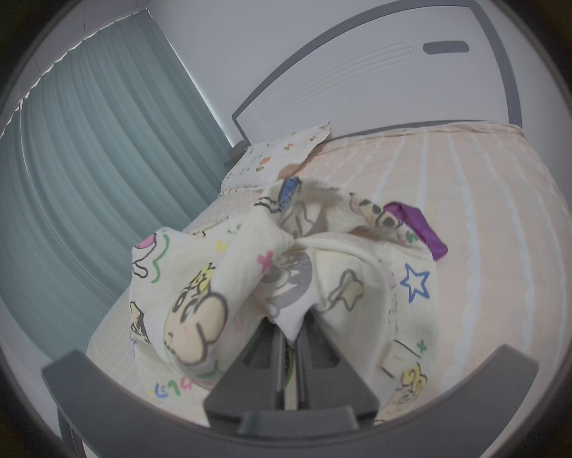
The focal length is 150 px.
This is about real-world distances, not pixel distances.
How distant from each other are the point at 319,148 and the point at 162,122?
1.295 meters

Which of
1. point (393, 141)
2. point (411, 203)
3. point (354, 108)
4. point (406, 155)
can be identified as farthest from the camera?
point (354, 108)

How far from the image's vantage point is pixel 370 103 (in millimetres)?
422

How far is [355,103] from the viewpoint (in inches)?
18.03

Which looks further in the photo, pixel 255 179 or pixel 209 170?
pixel 209 170

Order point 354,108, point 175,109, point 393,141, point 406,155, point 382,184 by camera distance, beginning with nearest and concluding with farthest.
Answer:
point 382,184 → point 406,155 → point 393,141 → point 354,108 → point 175,109

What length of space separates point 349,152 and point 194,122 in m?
1.357

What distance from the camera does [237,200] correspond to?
2.153 feet

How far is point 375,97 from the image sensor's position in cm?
39.5

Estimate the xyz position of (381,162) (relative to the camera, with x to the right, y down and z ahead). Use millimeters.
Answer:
(239, -166, 329)

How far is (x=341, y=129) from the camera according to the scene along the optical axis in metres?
0.575

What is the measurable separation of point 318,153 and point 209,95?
115.6 cm

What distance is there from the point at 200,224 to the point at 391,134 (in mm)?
905

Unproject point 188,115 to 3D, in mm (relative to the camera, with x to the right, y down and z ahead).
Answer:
(-848, -989, 1012)

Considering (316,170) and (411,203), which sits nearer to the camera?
(411,203)

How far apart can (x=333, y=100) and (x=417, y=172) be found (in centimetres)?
49.3

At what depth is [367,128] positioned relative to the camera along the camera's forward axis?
1.641 feet

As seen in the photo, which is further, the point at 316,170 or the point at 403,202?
the point at 316,170

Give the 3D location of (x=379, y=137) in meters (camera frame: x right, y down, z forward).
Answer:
(0.340, -0.330, 0.453)

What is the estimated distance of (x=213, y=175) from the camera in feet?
4.283

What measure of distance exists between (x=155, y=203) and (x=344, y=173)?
1.340 metres

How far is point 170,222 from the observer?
109.0 centimetres

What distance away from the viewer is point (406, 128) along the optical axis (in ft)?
1.295
